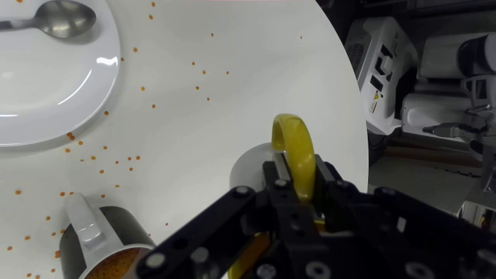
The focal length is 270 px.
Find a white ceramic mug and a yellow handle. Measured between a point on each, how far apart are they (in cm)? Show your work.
White ceramic mug: pixel (104, 231), depth: about 26.6 cm
Yellow handle: pixel (291, 140), depth: about 15.6 cm
Difference across the image: about 19.2 cm
Depth difference = 26.6 - 15.6 = 11.0 cm
Distance = sqrt(difference across the image^2 + depth difference^2) = sqrt(19.2^2 + 11.0^2) = 22.1 cm
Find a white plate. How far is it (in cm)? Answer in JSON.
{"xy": [57, 71], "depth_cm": 26.7}
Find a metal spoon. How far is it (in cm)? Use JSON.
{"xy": [64, 18], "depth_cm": 25.0}
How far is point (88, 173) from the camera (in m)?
0.307
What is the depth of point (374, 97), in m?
1.635
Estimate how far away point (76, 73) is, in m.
0.276
